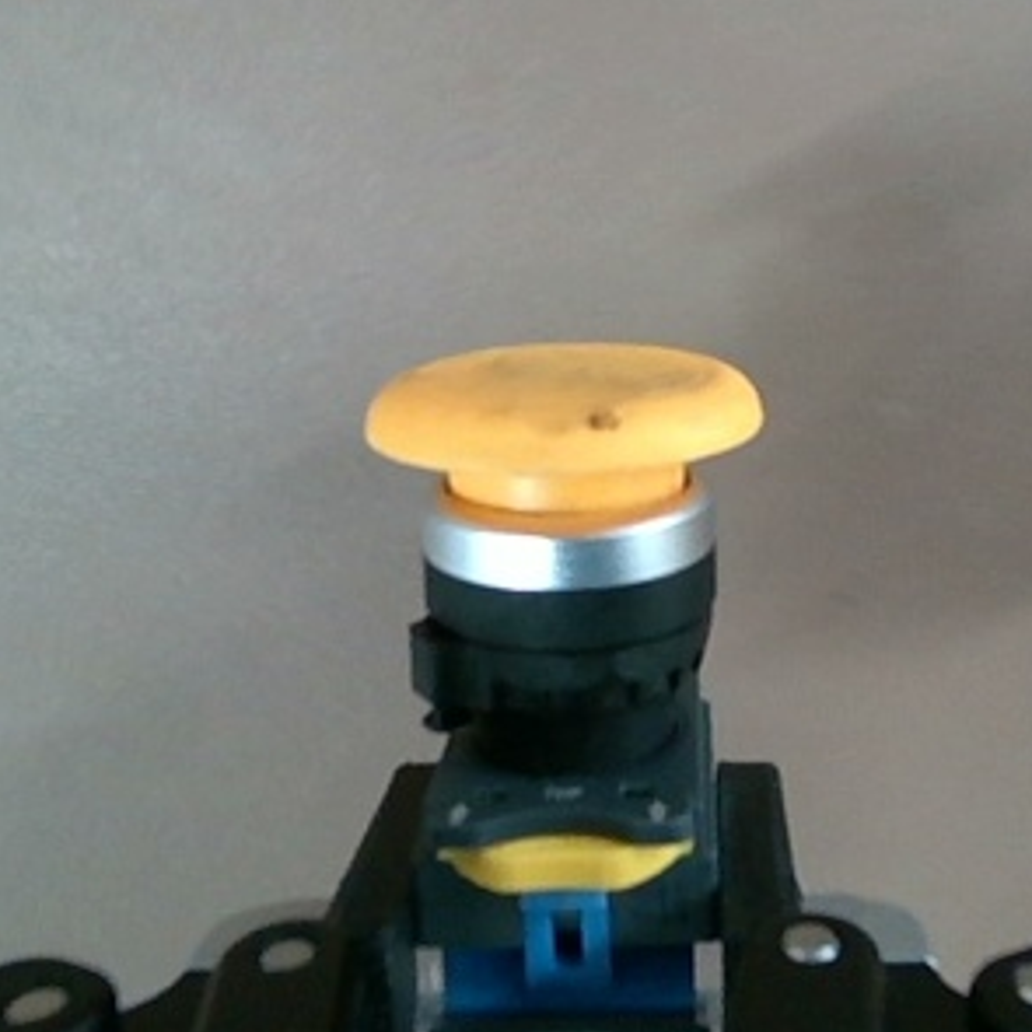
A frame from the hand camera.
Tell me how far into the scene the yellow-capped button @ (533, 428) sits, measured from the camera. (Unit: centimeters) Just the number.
12.7
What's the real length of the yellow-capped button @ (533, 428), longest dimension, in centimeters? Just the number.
3.9
